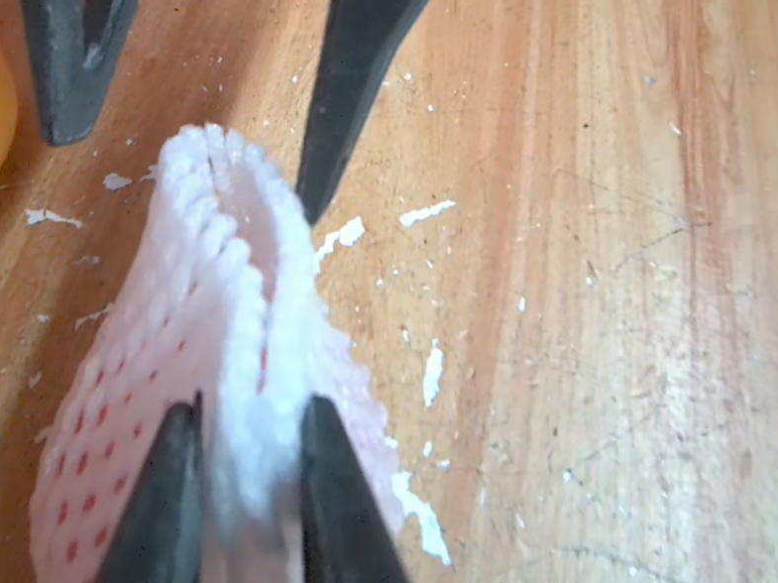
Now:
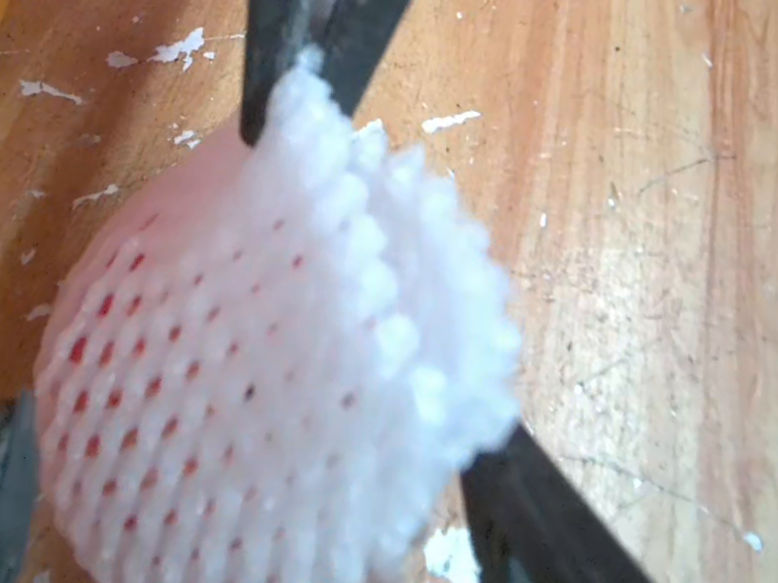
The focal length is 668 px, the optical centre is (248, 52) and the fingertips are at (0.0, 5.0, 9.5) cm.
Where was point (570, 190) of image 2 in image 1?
[547, 272]
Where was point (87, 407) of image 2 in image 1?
[68, 515]
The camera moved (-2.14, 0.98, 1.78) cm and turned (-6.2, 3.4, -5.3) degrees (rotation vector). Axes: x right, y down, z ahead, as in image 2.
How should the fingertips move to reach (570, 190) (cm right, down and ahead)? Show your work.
Match in image 1: (547, 272)
Lens distortion: small
Without the rotation = (547, 272) rotated by (6.2, -3.4, 5.3) degrees = (475, 214)
Shift in x = 475 - 570 = -95 px
Pixels from centre = 475 - 248 = 227 px
Depth = (focal length * move right - pixels from centre * move ahead) / shift = (668 * (-2.14) - 227 * 1.78) / (-95) = (-1429.52 - 404.06) / (-95) = -1833.58 / (-95) = 19.3 cm
Right of the camera: about 9.3 cm
Down from the camera: about 3.7 cm
Offset = (right, down, depth) - fingertips = (9.3, 3.7, 19.3) - (0.0, 5.0, 9.5) = (9.3, -1.3, 9.8) cm
Between the fingers? no
